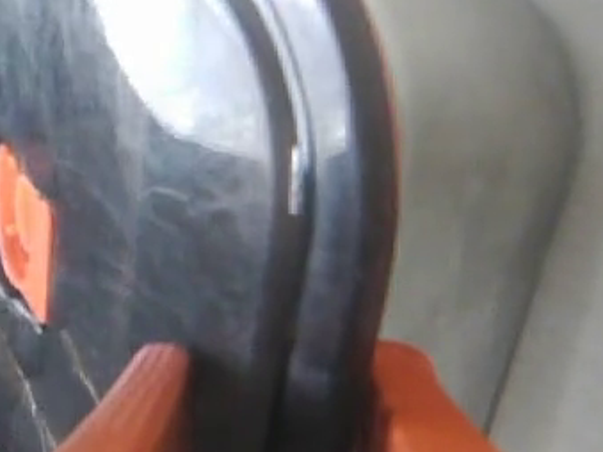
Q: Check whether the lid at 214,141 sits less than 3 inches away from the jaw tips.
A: yep
